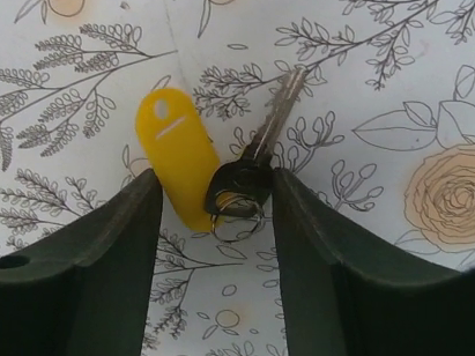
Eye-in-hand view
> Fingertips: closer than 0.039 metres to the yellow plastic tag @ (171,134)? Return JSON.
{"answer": true}
